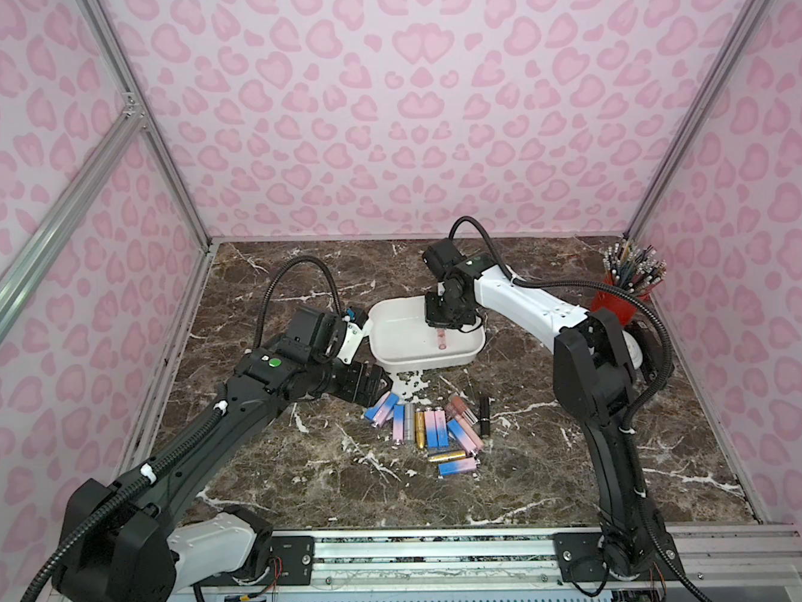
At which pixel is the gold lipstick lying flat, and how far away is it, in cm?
(452, 455), 85.3 cm
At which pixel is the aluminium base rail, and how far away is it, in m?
(500, 565), 0.749 m
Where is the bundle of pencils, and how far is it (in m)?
(637, 271), 0.923 m
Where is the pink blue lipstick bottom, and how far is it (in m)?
(466, 465), 0.840 m
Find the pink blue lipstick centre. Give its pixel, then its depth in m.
(436, 434), 0.876 m
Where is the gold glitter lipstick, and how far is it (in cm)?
(419, 413), 90.9 cm
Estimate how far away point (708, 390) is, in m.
0.99
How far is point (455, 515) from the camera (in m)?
0.80
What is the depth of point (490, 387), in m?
0.96
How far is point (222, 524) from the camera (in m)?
0.61
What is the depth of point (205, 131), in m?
1.03
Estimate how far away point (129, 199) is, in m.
0.96
